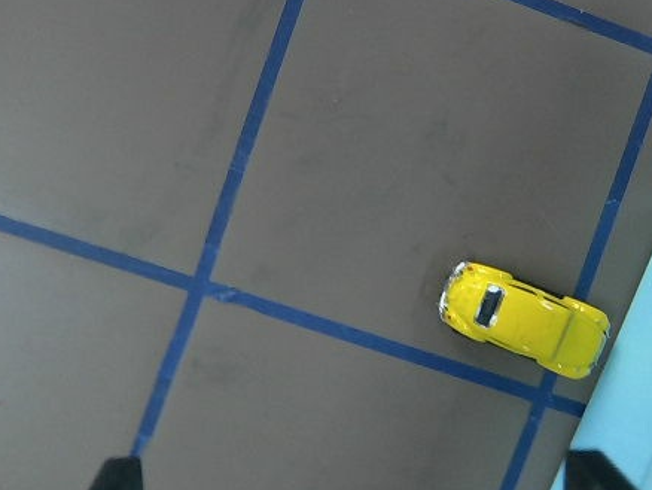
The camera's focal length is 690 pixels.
1. Tell me the distance between the camera and the surface at [530, 51]. In centimeters, please. Reply in plain English.
It's about 44.1 cm away.
2. distance the surface at [274, 97] and the surface at [212, 180]
In centimeters, please. Reply in plain English.
That's roughly 6.5 cm.
3. What's the distance from my viewpoint to the surface at [212, 180] (centimeters)? Reply in plain English.
The camera is 42.9 cm from the surface at [212, 180].
4. Tell me the distance between the camera and the surface at [274, 97]. In centimeters, please. Reply in plain English.
About 42.7 cm.
5. Please report the distance between the lens and the surface at [480, 332]. In centimeters, please. Reply in plain English.
About 43.0 cm from the camera.
